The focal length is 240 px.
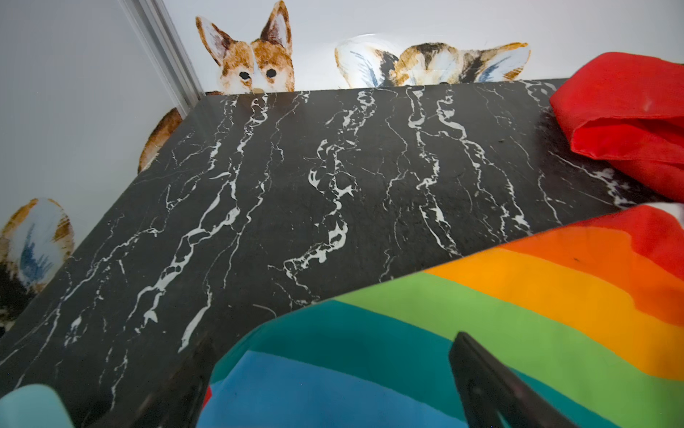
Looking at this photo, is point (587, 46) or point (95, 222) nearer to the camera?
point (95, 222)

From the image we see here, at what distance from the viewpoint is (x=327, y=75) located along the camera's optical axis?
1.283 ft

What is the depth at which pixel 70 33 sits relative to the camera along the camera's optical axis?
0.856 feet

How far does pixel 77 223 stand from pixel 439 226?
38.4 cm

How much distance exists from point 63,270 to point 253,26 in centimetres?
36.0

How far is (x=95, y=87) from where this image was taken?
0.938 ft

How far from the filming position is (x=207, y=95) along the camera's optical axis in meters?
0.390

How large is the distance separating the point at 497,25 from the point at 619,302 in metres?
0.350

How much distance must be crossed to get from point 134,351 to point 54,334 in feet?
0.225

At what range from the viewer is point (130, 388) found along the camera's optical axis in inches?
5.86

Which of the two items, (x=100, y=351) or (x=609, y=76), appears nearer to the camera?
(x=100, y=351)

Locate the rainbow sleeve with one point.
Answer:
[333, 388]

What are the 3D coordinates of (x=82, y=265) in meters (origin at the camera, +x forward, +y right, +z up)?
(0.206, -0.226, -0.042)

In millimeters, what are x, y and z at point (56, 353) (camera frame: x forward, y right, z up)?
(163, -196, -90)

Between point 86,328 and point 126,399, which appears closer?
point 126,399

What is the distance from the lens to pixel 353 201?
23.4 cm

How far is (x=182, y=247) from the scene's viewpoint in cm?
21.1

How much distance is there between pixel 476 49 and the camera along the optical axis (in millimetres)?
356
